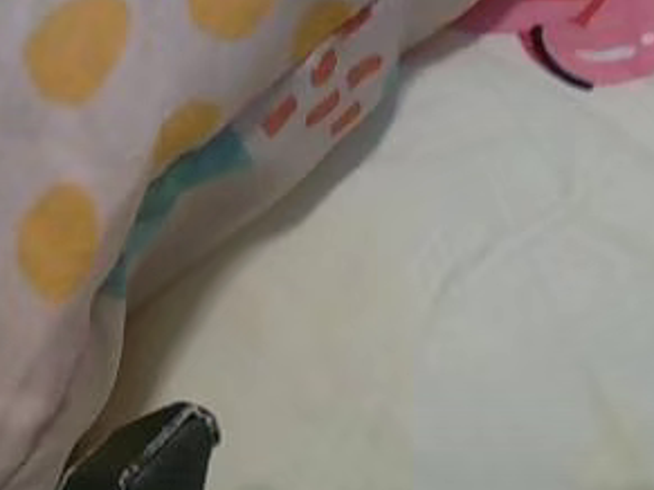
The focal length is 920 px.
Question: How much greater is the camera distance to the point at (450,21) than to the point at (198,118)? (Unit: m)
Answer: Depth-wise, the point at (450,21) exceeds the point at (198,118) by 0.065 metres.

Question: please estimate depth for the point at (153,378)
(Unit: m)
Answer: Measured from the camera, the point at (153,378) is 0.189 metres away.

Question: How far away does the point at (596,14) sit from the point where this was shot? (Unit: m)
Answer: From where the picture was taken, the point at (596,14) is about 0.218 metres away.

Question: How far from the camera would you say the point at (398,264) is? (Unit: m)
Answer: The distance between the lens and the point at (398,264) is 0.193 metres.

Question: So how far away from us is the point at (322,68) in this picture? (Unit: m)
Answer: The distance between the camera and the point at (322,68) comes out to 0.172 metres.

